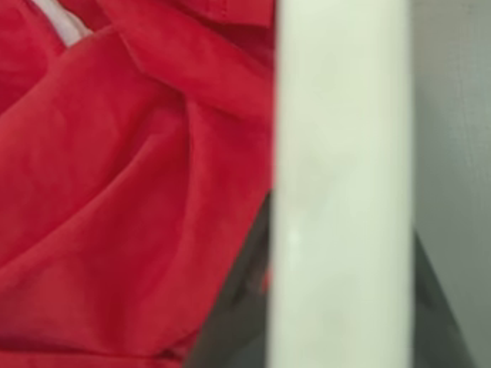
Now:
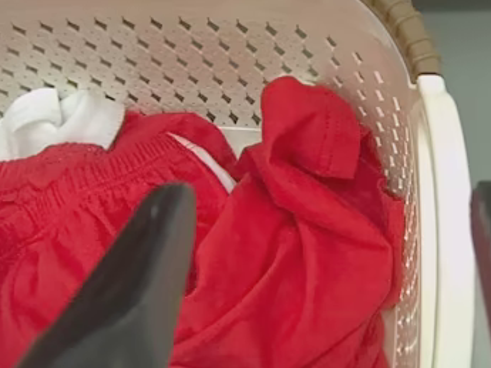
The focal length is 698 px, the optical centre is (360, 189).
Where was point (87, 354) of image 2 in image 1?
on the gripper
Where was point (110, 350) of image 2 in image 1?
on the gripper
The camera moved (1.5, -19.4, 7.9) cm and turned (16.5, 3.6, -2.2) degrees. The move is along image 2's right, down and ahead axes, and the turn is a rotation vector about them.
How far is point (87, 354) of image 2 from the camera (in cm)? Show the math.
In image 1: it moves with the camera, so can't triangulate
Depth by eye ≈ 7.9 cm
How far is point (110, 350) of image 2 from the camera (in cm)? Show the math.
In image 1: it moves with the camera, so can't triangulate
Depth by eye ≈ 8.1 cm
